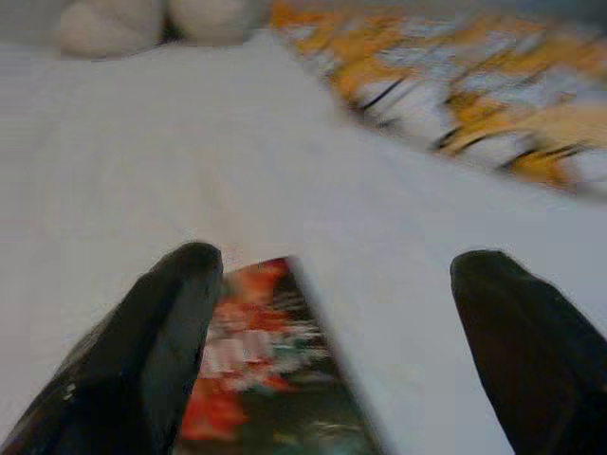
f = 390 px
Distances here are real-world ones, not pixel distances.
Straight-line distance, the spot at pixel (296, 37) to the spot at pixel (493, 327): 104.5 centimetres.
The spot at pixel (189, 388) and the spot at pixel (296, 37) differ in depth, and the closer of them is the spot at pixel (189, 388).
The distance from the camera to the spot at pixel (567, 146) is 47.3 centimetres.
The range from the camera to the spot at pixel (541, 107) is 61.2 centimetres.
